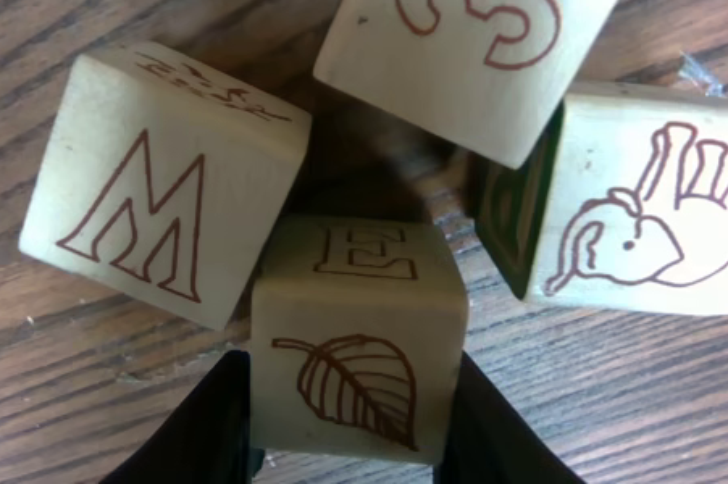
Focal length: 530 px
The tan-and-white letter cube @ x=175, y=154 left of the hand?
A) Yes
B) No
A)
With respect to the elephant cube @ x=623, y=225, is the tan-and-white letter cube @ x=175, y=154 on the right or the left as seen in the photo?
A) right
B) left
B)
